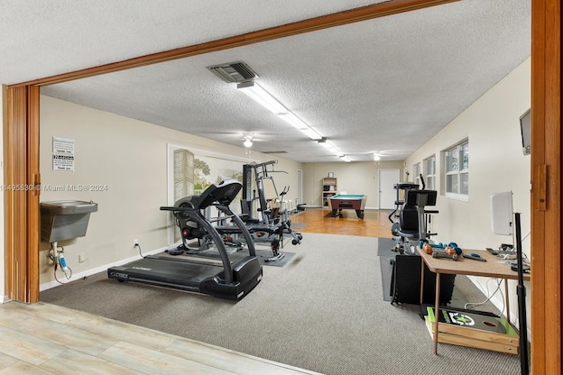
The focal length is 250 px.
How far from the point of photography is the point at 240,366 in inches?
66.7

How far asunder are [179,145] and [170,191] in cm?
93

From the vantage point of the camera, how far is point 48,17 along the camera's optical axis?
1524 mm

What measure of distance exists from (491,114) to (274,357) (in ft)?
10.5

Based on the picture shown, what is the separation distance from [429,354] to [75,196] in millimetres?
4181

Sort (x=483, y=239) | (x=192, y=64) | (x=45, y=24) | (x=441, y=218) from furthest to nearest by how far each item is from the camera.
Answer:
(x=441, y=218) → (x=483, y=239) → (x=192, y=64) → (x=45, y=24)

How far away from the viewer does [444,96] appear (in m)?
3.04

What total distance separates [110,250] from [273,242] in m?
2.43

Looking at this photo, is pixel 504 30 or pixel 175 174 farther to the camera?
pixel 175 174

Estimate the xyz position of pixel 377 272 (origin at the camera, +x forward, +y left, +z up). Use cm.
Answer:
(352, -134, -119)

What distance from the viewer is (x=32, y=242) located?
2.58 metres

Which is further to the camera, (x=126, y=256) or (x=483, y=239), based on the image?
(x=126, y=256)

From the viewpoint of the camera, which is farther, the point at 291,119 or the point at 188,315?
the point at 291,119

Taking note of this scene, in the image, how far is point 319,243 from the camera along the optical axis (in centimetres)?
519

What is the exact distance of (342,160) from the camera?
1109 cm

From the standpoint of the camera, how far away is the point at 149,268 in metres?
3.31

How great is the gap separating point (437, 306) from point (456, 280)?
6.16 ft

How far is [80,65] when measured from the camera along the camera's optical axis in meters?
2.14

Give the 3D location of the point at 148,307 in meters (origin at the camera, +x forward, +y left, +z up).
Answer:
(2.52, 1.34, -1.21)

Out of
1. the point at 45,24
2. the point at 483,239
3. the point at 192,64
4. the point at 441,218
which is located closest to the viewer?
the point at 45,24

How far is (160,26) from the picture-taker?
5.26 feet

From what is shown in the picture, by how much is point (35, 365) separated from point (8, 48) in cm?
228

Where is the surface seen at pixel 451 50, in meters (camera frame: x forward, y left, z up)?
(1.98, -1.33, 1.07)
